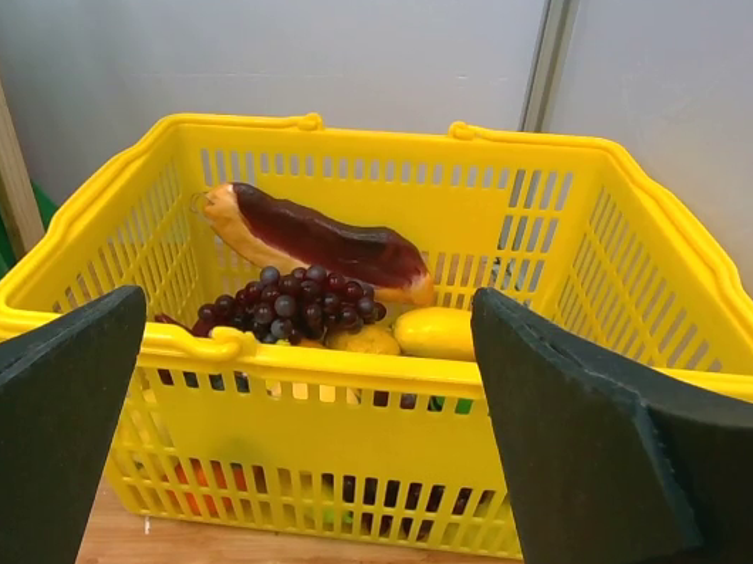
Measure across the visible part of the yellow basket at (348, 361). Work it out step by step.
True size: about 35.3 cm
Edge pixels: (366, 539), (409, 134)
Apparent size = sqrt((409 - 366)^2 + (539 - 134)^2) = 407 px
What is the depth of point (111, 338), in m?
0.128
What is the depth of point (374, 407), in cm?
31.5
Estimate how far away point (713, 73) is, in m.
0.421
